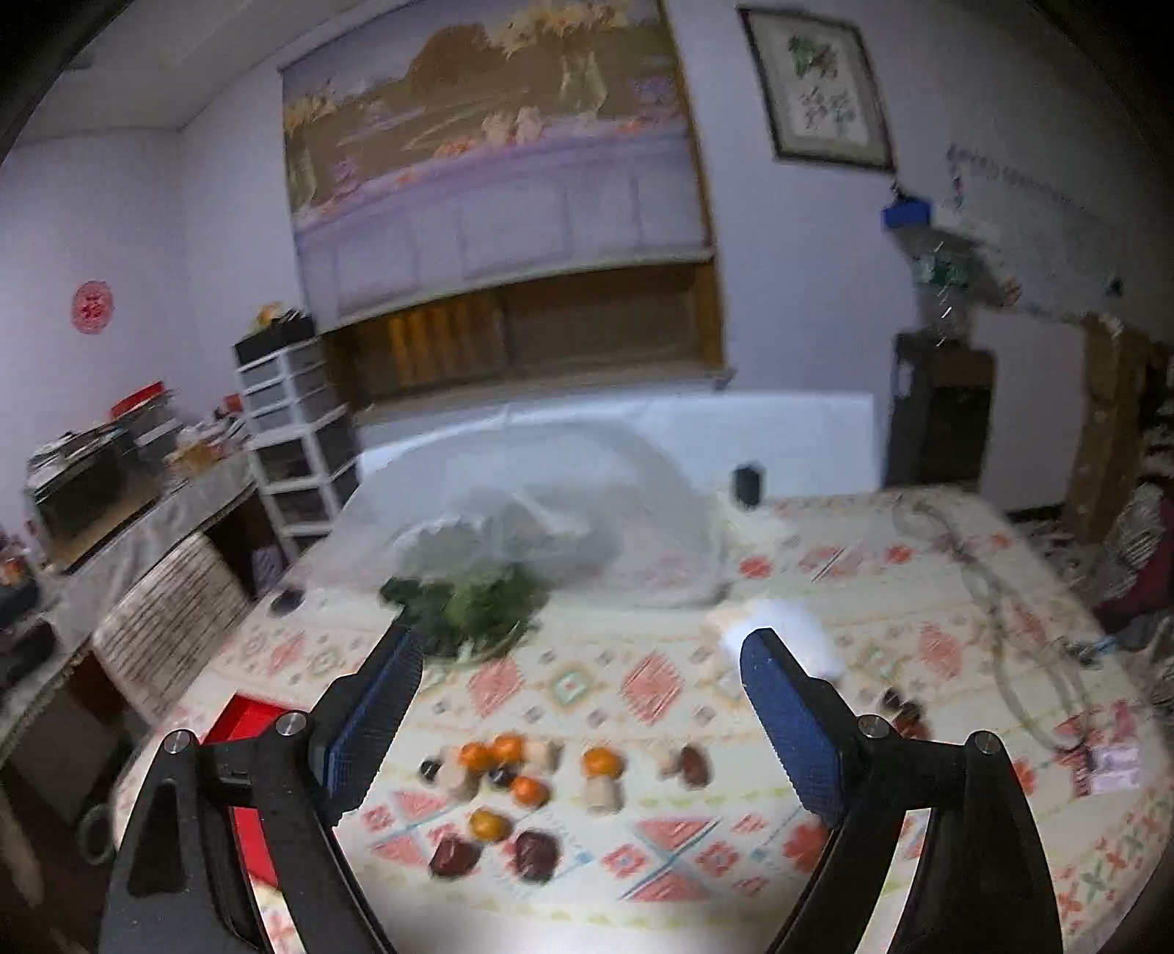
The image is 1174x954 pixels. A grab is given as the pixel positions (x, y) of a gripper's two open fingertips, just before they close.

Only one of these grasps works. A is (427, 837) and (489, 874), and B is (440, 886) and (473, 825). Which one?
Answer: A

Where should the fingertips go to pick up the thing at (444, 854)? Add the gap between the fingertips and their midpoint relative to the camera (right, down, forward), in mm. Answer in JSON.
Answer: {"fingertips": [[445, 831], [464, 886]], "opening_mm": 62, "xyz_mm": [-113, 315, 299]}

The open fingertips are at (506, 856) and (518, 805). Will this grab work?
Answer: No

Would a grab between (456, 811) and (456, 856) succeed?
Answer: No

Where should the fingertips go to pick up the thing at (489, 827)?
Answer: [[488, 808], [495, 852]]

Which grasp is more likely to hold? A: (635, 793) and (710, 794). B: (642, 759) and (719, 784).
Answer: B

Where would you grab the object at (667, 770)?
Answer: [[644, 771], [717, 771]]

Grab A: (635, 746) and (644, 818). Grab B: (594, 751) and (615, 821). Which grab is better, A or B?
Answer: B

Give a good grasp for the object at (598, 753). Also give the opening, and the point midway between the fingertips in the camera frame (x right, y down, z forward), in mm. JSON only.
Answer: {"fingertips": [[576, 787], [630, 783]], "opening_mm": 50, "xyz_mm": [21, 259, 360]}

